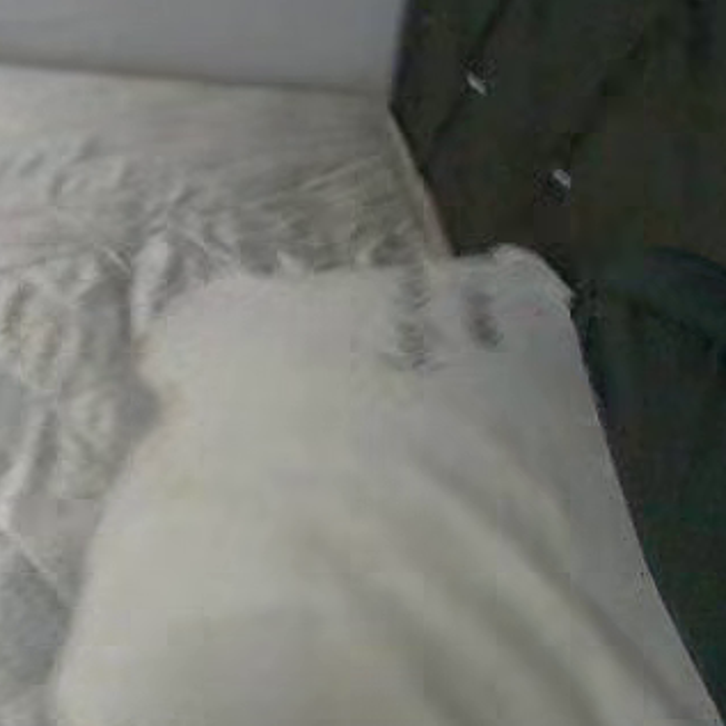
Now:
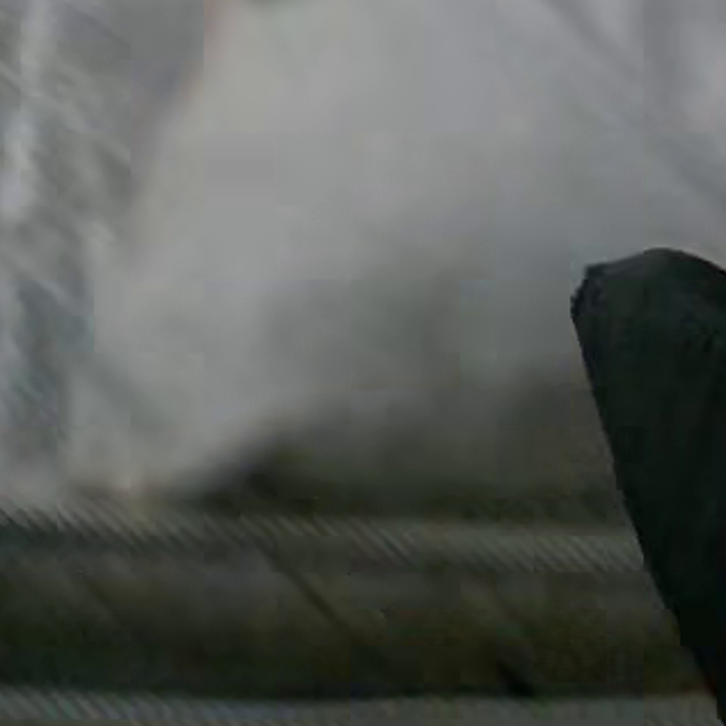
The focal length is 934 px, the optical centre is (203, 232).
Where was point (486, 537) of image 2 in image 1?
out of view
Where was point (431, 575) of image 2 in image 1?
out of view
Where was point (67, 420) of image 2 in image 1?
out of view
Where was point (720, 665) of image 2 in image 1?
on the gripper
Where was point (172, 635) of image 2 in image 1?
out of view
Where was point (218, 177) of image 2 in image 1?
out of view
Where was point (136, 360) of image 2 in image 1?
out of view
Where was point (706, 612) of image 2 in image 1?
on the gripper
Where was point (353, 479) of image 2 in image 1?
out of view
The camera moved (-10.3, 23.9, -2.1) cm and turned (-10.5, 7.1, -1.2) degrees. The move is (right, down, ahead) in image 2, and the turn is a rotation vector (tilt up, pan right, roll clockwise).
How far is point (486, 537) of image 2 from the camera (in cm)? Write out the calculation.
Match in image 1: out of view, so can't triangulate
Estimated depth ≈ 28.8 cm
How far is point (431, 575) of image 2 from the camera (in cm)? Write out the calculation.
Match in image 1: out of view, so can't triangulate
Estimated depth ≈ 29.1 cm
